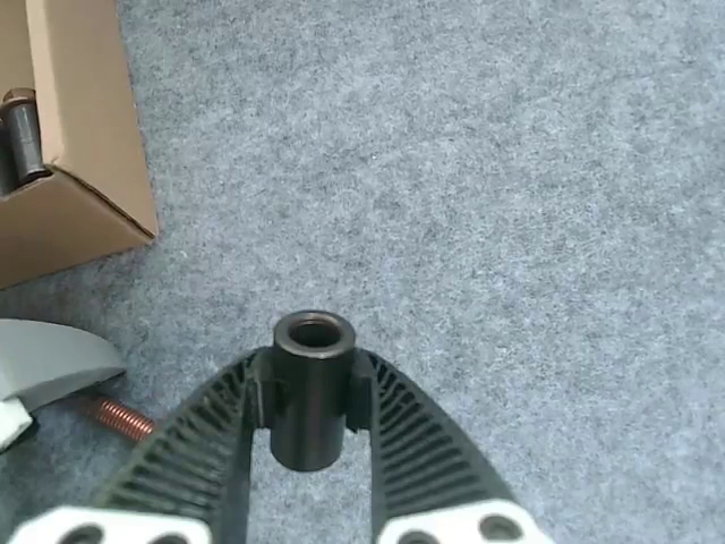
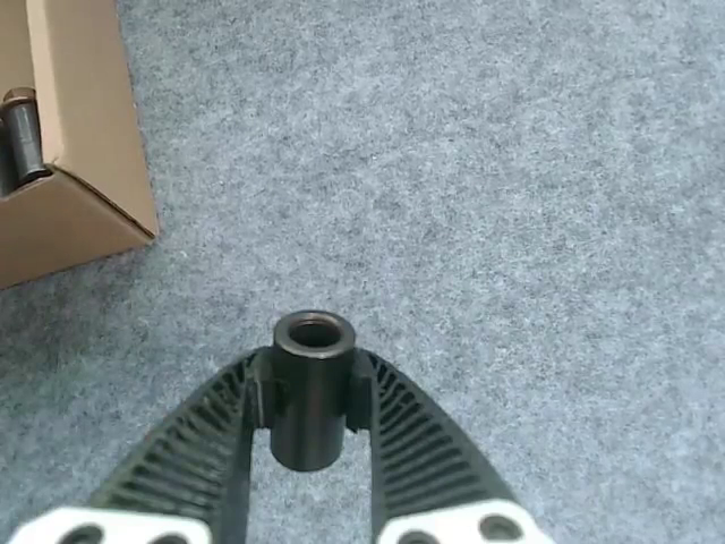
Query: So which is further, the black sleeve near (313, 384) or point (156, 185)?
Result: point (156, 185)
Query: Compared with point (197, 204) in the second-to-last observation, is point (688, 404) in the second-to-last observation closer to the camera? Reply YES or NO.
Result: YES
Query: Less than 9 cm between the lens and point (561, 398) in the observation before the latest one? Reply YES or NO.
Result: NO
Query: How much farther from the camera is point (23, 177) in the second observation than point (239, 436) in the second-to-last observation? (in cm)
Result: 9.7
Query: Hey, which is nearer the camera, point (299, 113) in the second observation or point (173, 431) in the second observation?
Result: point (173, 431) in the second observation
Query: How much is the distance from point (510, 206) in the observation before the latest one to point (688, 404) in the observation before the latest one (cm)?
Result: 9.4
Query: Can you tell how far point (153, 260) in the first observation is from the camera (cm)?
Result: 20.8
